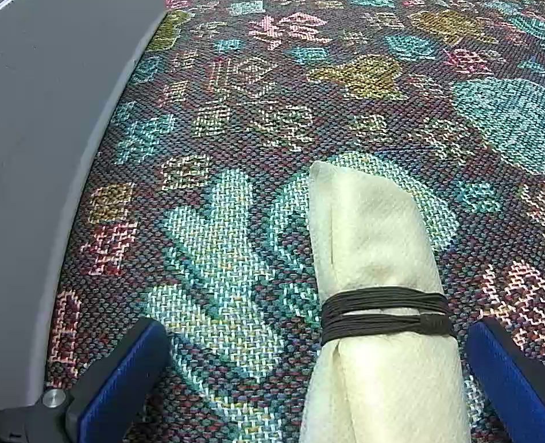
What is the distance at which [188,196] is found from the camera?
0.480 ft

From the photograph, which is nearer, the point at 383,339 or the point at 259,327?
the point at 383,339

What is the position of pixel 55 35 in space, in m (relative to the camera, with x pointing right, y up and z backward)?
(-0.101, 0.082, -0.122)

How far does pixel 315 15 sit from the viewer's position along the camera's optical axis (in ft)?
0.83

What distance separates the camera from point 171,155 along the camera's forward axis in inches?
6.41

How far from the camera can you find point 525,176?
136 millimetres

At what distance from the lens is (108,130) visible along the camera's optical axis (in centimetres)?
18.2

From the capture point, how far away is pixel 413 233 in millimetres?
96

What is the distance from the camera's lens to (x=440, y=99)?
0.17 metres

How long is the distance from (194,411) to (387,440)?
0.06 meters

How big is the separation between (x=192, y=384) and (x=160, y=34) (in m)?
0.27

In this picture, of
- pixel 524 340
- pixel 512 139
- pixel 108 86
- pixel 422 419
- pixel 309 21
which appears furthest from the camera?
pixel 309 21

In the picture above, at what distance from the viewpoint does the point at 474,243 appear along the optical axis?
12.0 cm

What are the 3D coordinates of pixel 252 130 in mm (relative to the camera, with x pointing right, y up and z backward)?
(-10, 44, -167)

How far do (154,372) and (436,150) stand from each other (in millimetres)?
147

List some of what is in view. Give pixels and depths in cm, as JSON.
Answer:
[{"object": "cream cloth roll", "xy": [382, 342], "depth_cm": 7.7}, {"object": "patterned tabletop", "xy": [511, 123], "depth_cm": 15.7}]

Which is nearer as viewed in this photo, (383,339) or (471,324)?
(383,339)

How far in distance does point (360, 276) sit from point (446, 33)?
0.24 metres
